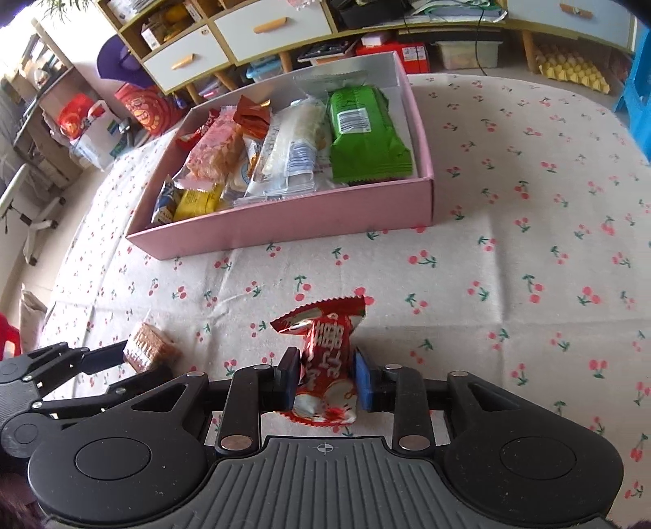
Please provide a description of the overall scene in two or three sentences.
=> A black two-fingered gripper is positioned over a table covered with a patterned cloth, with a red packet between its fingertips. Farther back, an open pink box holds several packaged items, and a small brown wrapped item lies to the left. The background shows a furnished room with drawers and assorted household belongings.
Which is the closer of the two, the red snack packet located at <324, 358> or the green packet located at <363, 134>? Tell me briefly.
=> I'd say the red snack packet.
How far back from the lens is point <175, 124>? Tell me briefly.
=> The camera is 1.197 metres from point <175, 124>.
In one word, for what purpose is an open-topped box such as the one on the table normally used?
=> Storage
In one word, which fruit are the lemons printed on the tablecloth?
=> Cherries
